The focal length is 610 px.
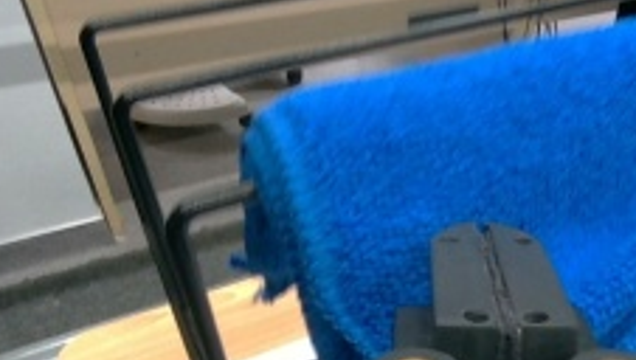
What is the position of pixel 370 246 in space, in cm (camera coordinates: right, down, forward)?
(1.0, 1.3, 11.8)

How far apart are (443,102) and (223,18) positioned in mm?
1296

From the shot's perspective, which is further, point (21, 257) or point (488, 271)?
point (21, 257)

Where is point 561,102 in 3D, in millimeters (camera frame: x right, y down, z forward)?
(59, -19, 142)

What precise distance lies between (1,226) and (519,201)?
1.418 meters

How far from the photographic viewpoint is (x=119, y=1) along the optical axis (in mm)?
1283

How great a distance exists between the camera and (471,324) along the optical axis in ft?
0.248

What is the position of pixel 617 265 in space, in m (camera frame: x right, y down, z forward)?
(0.067, 0.019, 0.127)

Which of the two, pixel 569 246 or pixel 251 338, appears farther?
pixel 251 338

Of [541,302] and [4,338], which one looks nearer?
[541,302]

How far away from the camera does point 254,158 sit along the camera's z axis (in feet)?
0.387

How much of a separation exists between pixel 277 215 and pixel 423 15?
150.8 cm

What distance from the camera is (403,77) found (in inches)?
5.26

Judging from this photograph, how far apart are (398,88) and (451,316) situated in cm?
6.4

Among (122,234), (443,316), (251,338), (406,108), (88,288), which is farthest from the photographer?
(122,234)

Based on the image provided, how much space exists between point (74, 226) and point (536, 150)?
1.426 meters

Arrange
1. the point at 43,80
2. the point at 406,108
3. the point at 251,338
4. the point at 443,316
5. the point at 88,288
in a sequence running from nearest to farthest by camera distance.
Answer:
1. the point at 443,316
2. the point at 406,108
3. the point at 251,338
4. the point at 43,80
5. the point at 88,288

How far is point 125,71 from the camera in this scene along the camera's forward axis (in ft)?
4.430

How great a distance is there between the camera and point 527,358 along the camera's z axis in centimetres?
7.4

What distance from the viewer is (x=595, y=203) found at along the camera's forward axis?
14.0 centimetres

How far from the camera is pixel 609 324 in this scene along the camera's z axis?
12.0cm

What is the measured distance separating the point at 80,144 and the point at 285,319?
40.12 inches

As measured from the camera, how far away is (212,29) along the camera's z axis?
1.375 m
